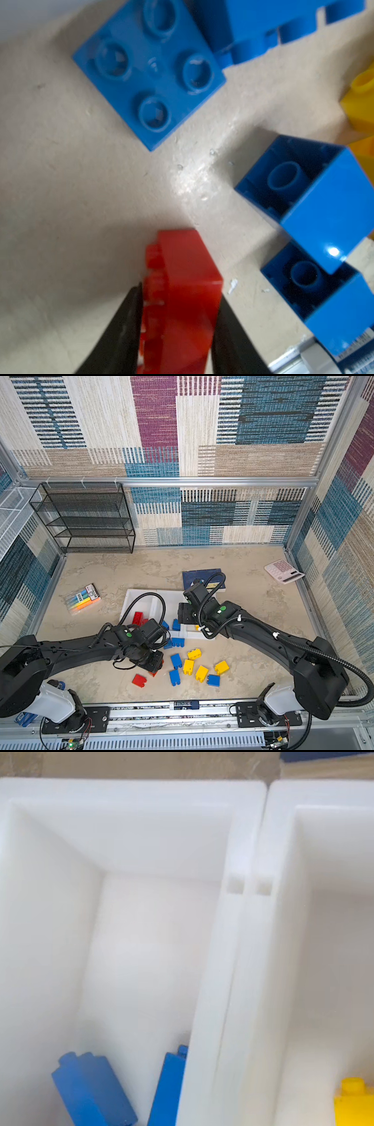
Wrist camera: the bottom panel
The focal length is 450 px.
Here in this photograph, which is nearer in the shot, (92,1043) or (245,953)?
(245,953)

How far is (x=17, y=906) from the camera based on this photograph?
0.693ft

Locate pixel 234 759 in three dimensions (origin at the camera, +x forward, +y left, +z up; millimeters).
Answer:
(264, -27, 91)

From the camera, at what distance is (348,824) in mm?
157

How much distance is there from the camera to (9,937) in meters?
0.21

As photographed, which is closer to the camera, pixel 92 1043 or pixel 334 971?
pixel 334 971

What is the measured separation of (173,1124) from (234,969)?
3.74 inches

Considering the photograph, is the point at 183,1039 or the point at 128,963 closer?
the point at 183,1039

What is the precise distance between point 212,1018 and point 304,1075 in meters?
0.08

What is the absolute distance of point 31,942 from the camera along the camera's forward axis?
0.22 m

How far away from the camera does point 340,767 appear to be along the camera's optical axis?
0.22 m

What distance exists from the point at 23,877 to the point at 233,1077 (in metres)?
0.13

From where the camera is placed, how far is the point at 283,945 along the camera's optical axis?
0.17 metres

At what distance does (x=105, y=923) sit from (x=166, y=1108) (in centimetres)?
10.7

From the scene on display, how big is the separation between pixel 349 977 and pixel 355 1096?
5.8cm

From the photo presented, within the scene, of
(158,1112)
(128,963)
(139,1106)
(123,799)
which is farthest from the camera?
(128,963)

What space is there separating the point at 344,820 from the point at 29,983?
0.16 meters

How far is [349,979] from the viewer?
21.0 centimetres

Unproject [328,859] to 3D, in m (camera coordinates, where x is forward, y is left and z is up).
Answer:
(0.186, -0.057, 0.029)

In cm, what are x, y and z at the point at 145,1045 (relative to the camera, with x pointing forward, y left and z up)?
(24.0, 2.2, -5.4)

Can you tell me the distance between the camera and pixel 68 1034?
253 millimetres

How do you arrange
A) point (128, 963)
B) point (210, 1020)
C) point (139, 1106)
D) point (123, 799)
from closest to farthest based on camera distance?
point (210, 1020)
point (123, 799)
point (139, 1106)
point (128, 963)

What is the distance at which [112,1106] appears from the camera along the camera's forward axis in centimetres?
22.0
